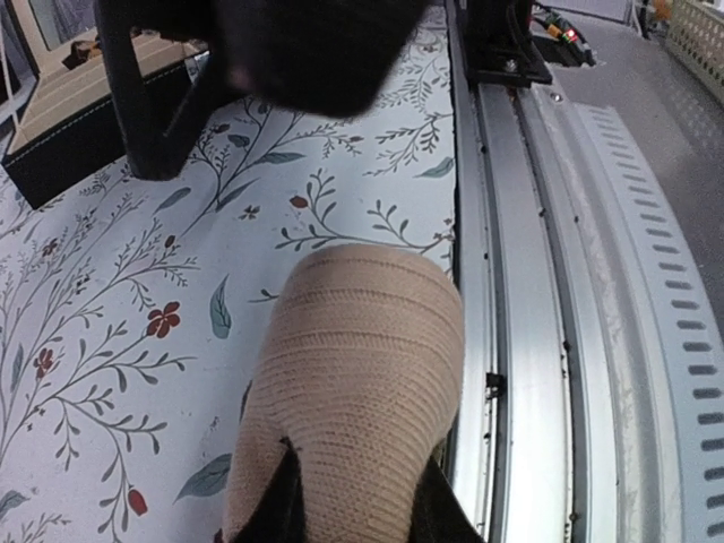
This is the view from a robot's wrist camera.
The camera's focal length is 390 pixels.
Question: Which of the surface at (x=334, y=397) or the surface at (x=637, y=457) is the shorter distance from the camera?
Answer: the surface at (x=334, y=397)

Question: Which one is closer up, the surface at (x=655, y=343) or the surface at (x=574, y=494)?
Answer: the surface at (x=574, y=494)

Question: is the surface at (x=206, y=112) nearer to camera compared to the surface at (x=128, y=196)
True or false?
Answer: true

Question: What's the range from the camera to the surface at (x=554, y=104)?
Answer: 23.7 centimeters

